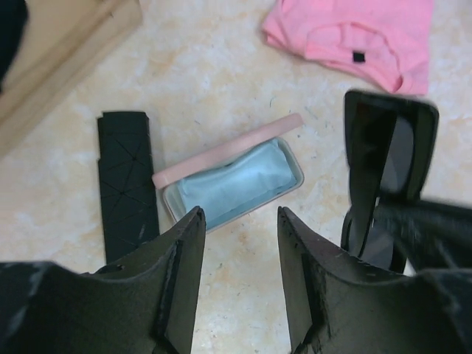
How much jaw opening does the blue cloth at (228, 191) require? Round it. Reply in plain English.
About 6 centimeters across.
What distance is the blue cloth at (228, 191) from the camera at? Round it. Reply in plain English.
The camera is 34 centimeters from the blue cloth at (228, 191).
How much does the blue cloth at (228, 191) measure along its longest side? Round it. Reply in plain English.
About 13 centimeters.
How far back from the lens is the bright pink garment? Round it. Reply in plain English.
Maybe 41 centimeters.
